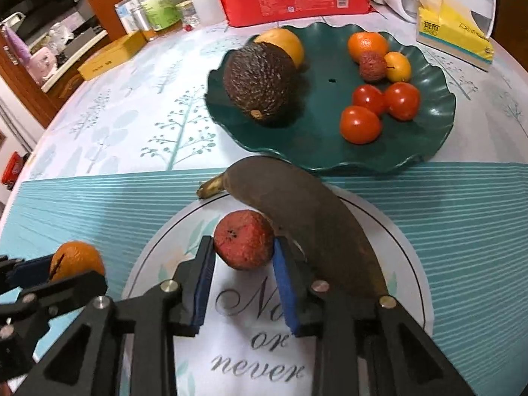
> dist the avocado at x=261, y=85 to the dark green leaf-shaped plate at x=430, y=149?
The avocado and the dark green leaf-shaped plate are 126 mm apart.
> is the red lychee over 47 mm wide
Nope.
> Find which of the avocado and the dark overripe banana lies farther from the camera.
Between the avocado and the dark overripe banana, the greater distance from the camera belongs to the avocado.
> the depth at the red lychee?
The z-distance from the camera to the red lychee is 110 mm.
